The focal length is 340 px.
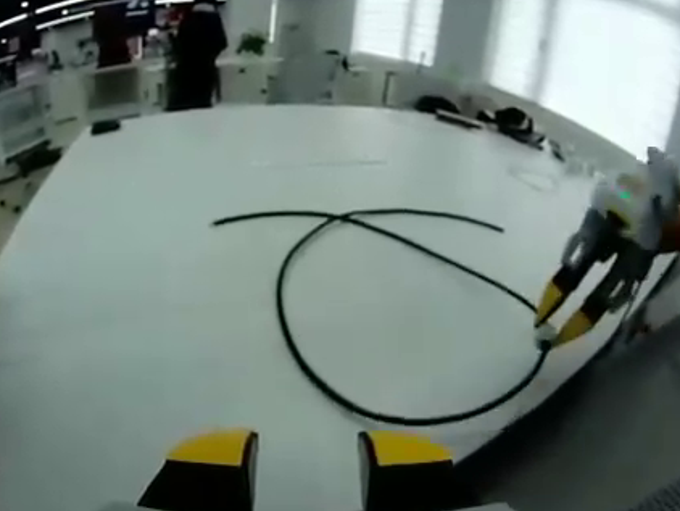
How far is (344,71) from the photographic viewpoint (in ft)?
9.597

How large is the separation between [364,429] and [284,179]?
0.453m

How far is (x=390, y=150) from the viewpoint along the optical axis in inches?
32.41

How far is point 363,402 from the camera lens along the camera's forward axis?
260 millimetres

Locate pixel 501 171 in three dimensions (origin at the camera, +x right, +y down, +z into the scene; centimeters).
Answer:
(46.4, -24.2, 87.5)

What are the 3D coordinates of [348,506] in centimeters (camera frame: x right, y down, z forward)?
(1.0, 17.0, 18.6)

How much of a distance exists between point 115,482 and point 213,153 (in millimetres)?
641

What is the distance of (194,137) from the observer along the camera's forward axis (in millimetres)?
754

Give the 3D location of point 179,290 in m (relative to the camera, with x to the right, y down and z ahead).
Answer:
(-0.168, 0.036, 0.329)

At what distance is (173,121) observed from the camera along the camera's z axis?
2.883ft

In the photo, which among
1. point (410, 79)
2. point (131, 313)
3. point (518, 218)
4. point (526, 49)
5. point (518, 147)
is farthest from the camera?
point (526, 49)

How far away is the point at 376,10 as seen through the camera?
3.113m

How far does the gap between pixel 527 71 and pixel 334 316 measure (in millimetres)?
2689

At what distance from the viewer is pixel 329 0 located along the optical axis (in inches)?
143.19

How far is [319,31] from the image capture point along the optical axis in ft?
12.997

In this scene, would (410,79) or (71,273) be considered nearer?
(71,273)

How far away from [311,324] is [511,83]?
2.743m

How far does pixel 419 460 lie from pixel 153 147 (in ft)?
2.669

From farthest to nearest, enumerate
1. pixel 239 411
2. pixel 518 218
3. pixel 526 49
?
pixel 526 49 > pixel 518 218 > pixel 239 411

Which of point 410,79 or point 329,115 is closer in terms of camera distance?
point 329,115

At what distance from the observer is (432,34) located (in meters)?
2.656

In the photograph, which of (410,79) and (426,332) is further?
(410,79)

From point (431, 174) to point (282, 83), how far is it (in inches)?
45.19
